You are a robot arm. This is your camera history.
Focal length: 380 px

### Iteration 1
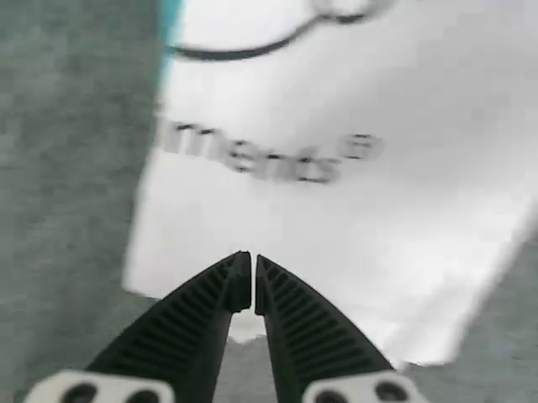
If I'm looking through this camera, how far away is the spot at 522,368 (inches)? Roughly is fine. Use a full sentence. The range from the camera to the spot at 522,368 is 10 inches.

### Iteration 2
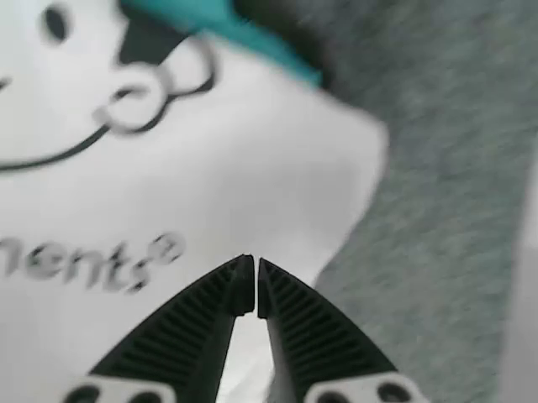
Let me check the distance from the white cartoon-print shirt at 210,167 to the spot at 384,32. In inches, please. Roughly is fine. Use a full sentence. The 3D distance between the white cartoon-print shirt at 210,167 and the spot at 384,32 comes to 5 inches.
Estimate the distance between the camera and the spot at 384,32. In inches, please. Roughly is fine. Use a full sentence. The distance from the camera to the spot at 384,32 is 8 inches.
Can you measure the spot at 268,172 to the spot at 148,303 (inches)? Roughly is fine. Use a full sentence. distance from the spot at 268,172 to the spot at 148,303 is roughly 4 inches
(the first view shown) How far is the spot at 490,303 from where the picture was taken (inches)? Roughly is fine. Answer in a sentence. The distance from the camera to the spot at 490,303 comes out to 9 inches.

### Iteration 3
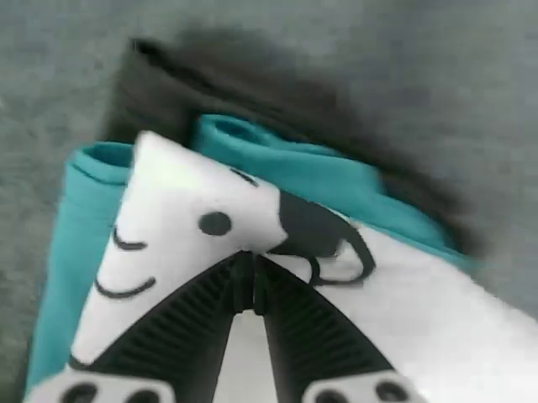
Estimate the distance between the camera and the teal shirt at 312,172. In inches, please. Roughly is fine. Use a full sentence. The depth at the teal shirt at 312,172 is 6 inches.

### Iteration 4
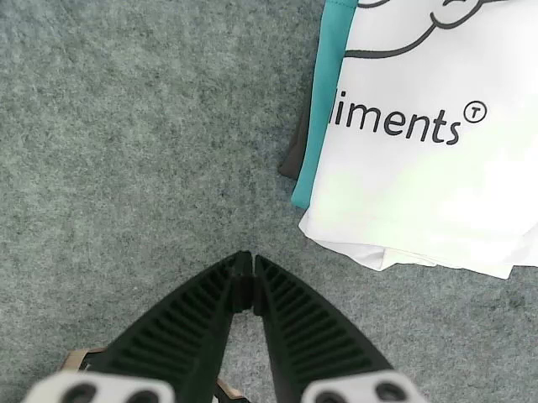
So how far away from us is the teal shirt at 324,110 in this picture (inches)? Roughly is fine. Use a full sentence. The image puts the teal shirt at 324,110 at a depth of 9 inches.
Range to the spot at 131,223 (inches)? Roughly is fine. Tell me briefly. The depth at the spot at 131,223 is 10 inches.
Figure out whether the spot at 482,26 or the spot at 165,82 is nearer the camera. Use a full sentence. Checking the spot at 165,82 against the spot at 482,26, the one with less depth is the spot at 482,26.
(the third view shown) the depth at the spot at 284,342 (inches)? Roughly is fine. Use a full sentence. The z-distance from the camera to the spot at 284,342 is 4 inches.
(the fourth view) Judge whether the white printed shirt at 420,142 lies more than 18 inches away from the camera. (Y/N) N
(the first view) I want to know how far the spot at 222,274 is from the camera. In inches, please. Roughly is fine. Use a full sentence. Along the camera's viewing axis, the spot at 222,274 is 5 inches out.
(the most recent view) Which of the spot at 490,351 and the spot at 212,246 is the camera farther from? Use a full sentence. Between the spot at 490,351 and the spot at 212,246, the greater distance from the camera belongs to the spot at 490,351.
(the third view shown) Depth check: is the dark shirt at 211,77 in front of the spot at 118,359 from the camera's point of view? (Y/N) N
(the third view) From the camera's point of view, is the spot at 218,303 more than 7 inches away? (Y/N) N
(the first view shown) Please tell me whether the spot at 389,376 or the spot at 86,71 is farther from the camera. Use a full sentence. Measured from the camera, the farther of the spot at 389,376 and the spot at 86,71 is the spot at 86,71.
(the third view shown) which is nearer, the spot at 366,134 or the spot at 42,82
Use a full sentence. The nearer to the camera, of the spot at 366,134 and the spot at 42,82, is the spot at 42,82.
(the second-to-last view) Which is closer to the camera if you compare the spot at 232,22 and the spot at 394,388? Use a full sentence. Of the spot at 232,22 and the spot at 394,388, the one in front from the camera's view is the spot at 394,388.
